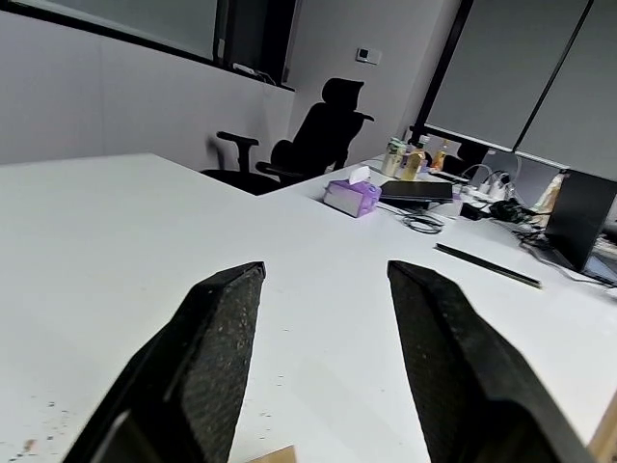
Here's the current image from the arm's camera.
Compute the norm of the vector from pixel (203, 360) to pixel (344, 446). Use cm. Just the number.

19.1

Compute the norm of the vector from pixel (497, 237) to pixel (409, 224). Use cm. Just the number.

31.8

Compute the norm of the vector from pixel (338, 193) to pixel (209, 346). Use cm. Just the number.

60.4

